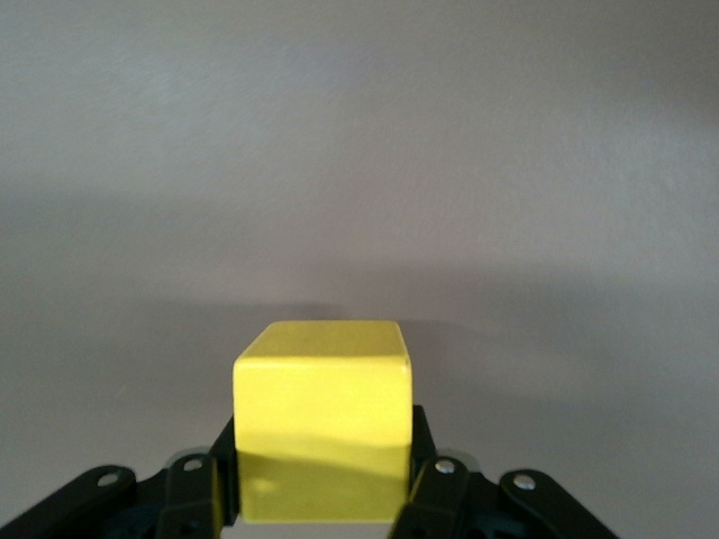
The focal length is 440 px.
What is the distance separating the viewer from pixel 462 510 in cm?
9.9

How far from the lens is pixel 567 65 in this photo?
0.182 metres

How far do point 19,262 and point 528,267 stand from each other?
0.771 feet

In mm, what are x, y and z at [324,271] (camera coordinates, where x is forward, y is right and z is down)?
(199, -17, 0)

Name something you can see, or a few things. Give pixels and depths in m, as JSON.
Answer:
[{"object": "block", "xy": [322, 421], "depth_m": 0.126}]

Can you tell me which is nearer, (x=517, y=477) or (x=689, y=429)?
(x=517, y=477)

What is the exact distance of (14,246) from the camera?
0.654 ft

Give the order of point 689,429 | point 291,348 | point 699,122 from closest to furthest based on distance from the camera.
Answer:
1. point 291,348
2. point 699,122
3. point 689,429

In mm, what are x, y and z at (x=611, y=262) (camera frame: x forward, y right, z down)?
(196, 113, -4)

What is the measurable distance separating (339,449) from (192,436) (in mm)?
120

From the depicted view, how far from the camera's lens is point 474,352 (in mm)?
203

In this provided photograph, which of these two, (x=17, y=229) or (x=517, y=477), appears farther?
(x=17, y=229)

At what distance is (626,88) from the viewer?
183 millimetres

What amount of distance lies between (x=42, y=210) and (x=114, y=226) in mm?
34

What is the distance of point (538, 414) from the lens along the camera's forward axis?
0.208 m

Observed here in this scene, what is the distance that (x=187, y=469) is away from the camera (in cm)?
11.3

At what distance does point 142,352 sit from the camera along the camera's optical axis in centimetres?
20.7

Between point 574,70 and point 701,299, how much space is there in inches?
4.68
